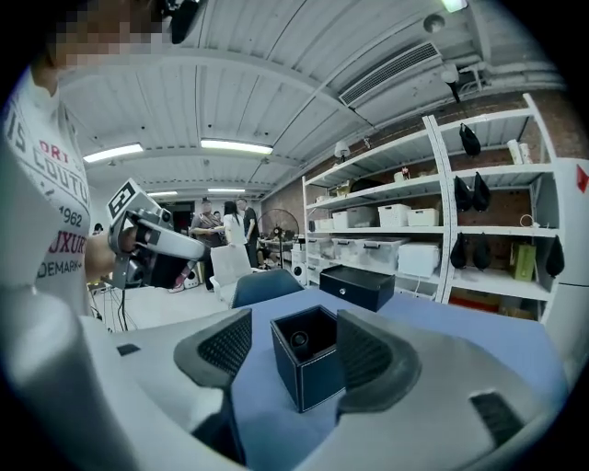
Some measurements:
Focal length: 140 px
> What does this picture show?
A fisheye view of a workroom where a gripper's dark jaws are around an open black box on a blue table, with a person holding a device on the left, white storage shelves on the right and several people in the background.
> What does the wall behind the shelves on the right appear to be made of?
Brick
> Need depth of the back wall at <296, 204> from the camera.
roughly 3.77 m
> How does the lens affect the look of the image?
Fisheye distortion with dark, rounded corners
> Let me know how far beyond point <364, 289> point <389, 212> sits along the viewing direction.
roughly 0.83 m
